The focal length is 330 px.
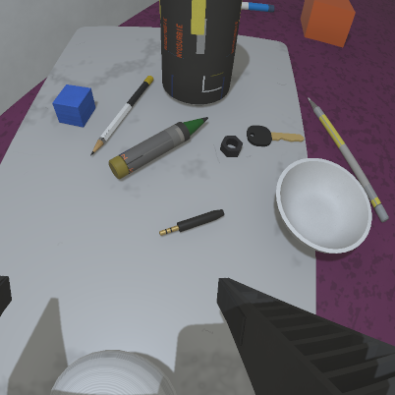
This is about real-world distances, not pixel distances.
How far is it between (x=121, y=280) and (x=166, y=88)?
18.0 centimetres

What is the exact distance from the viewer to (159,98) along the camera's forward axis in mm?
301

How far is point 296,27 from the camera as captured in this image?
0.401 metres

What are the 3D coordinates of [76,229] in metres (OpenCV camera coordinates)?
(-0.087, 0.023, 0.225)

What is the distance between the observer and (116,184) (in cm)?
24.8

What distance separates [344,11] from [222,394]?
42.1 centimetres

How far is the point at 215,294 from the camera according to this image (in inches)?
8.29

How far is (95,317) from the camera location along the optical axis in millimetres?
195

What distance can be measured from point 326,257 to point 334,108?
16.6 cm

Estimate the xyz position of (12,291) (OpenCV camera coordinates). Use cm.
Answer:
(-12.6, 6.6, 19.6)

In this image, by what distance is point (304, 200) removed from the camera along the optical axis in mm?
249

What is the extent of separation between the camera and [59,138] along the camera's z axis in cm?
26.8

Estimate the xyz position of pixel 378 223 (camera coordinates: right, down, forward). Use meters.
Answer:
(0.154, 0.021, 0.250)

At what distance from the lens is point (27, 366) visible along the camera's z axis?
17.2cm

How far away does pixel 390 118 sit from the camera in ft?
1.053
